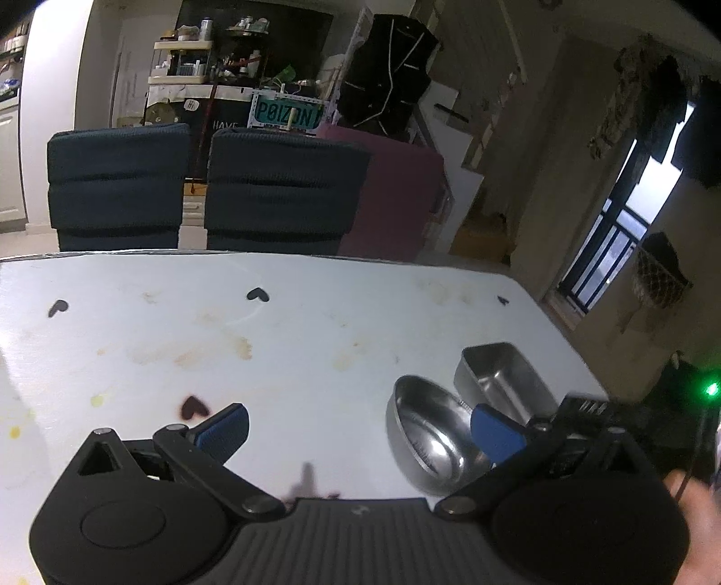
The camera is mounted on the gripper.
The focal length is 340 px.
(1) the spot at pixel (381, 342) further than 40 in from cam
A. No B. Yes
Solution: A
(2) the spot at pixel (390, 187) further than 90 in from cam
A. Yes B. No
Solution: B
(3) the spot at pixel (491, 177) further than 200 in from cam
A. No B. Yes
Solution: A
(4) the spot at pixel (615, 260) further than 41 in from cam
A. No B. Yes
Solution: B
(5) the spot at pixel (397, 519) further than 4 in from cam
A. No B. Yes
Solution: A
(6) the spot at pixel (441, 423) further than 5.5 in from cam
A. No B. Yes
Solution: B
